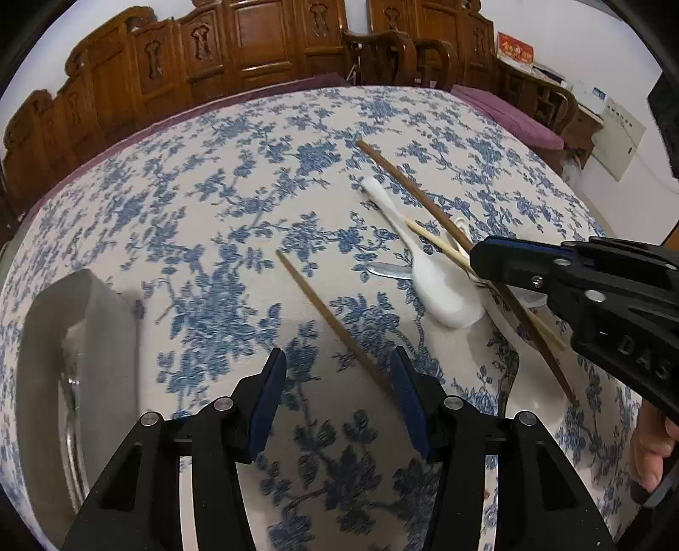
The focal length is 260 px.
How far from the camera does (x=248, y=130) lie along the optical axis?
30.1 cm

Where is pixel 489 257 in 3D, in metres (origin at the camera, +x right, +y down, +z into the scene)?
(0.070, -0.015, 0.107)

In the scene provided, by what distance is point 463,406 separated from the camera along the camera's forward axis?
0.072 metres

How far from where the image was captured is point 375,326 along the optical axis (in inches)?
6.00

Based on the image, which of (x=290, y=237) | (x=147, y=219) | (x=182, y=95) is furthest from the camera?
(x=182, y=95)

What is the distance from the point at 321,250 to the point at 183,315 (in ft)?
0.354

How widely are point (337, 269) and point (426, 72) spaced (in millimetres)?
771

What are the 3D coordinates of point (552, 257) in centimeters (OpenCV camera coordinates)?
(8.5, -1.2, 7.8)

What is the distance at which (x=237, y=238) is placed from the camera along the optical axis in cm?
18.9

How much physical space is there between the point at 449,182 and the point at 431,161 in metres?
0.038

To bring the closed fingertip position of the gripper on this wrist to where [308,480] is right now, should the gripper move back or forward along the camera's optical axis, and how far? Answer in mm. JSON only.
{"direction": "back", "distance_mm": 24}

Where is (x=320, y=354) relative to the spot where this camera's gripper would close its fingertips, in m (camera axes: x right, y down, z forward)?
(-0.010, 0.003, 0.013)

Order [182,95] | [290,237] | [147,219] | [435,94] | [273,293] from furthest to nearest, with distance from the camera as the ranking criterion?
[182,95]
[435,94]
[147,219]
[290,237]
[273,293]

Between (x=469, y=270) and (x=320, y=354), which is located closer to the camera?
(x=320, y=354)

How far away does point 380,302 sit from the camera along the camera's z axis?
160 mm

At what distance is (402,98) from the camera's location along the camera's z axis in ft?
1.223

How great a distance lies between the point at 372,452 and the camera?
115mm

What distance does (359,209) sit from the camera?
0.671ft

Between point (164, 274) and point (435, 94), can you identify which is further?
point (435, 94)

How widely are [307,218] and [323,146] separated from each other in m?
0.122

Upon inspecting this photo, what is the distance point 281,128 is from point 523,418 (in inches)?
14.76

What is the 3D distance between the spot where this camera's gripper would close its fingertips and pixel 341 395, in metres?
0.023

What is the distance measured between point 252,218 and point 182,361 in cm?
12.4

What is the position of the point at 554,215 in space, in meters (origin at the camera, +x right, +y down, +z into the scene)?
(0.247, -0.084, 0.215)

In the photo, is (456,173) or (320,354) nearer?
(320,354)

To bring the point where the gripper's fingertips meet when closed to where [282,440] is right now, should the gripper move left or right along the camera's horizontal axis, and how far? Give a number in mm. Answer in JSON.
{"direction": "left", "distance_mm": 29}

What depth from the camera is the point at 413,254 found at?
7.05 inches
